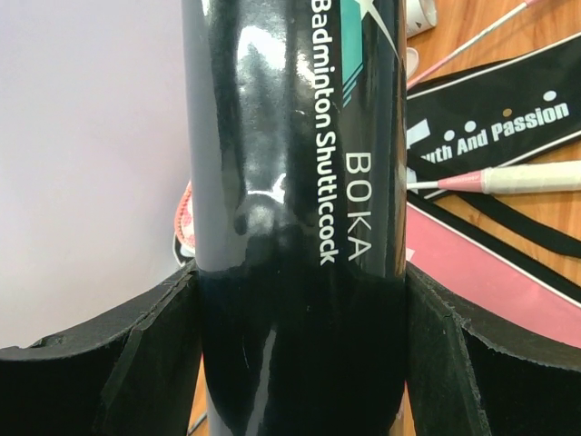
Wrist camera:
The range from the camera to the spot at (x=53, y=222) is 597 mm.
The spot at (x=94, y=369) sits 67 mm from the camera.
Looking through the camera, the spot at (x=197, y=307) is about 125 mm away.
